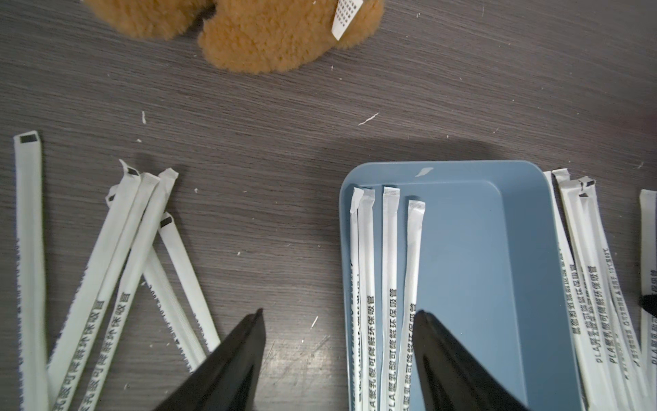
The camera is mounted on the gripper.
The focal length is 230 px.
Where does the shallow blue-grey plastic tray near (489, 287) sit laterally compared with the fingertips, in cm? Round it.
15 centimeters right
Still short of the shallow blue-grey plastic tray near (489, 287) after the jaws advance 5 centimeters straight ahead? Yes or no?
yes
